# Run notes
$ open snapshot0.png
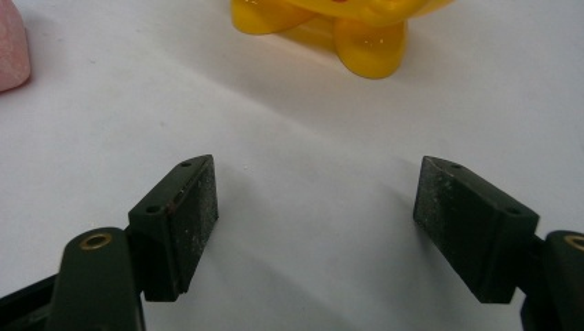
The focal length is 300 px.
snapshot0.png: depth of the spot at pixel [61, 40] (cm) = 14.5
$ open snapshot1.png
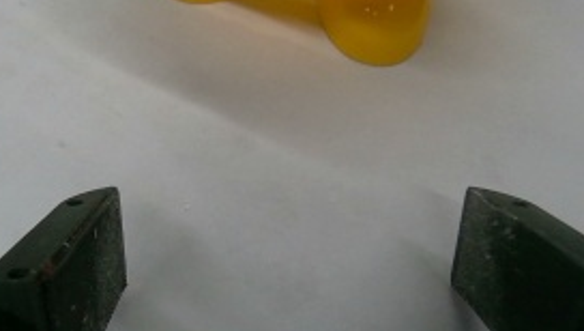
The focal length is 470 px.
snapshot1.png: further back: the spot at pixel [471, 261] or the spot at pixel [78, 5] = spot at pixel [78, 5]
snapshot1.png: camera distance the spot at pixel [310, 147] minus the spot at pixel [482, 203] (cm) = 3.9
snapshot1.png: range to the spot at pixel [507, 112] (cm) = 13.5
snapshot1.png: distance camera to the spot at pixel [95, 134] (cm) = 12.4
